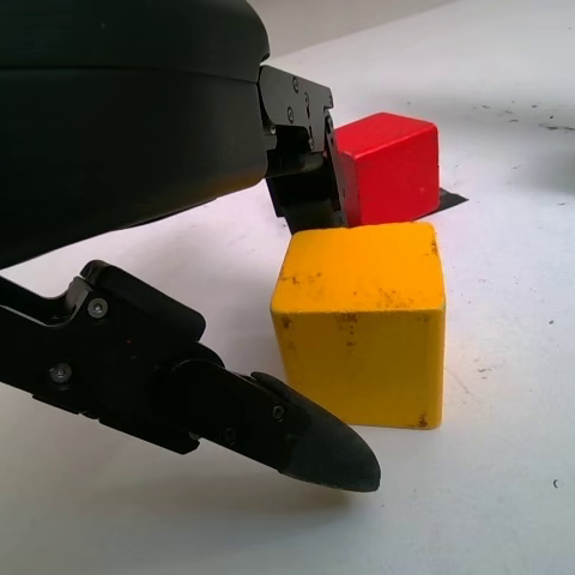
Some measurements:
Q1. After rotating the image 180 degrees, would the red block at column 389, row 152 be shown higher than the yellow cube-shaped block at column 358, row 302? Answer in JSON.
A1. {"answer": "no"}

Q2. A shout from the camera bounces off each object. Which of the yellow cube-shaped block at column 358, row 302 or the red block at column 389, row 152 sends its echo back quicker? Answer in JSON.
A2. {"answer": "the yellow cube-shaped block"}

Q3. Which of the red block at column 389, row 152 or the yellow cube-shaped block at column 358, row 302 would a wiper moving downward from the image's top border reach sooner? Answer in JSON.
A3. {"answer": "the red block"}

